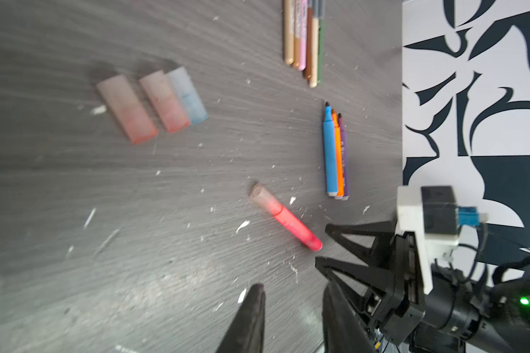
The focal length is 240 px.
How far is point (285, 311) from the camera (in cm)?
27.1
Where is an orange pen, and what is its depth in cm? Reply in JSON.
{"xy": [337, 127], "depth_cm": 34.5}
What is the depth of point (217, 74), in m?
0.20
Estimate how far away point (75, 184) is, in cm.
13.1
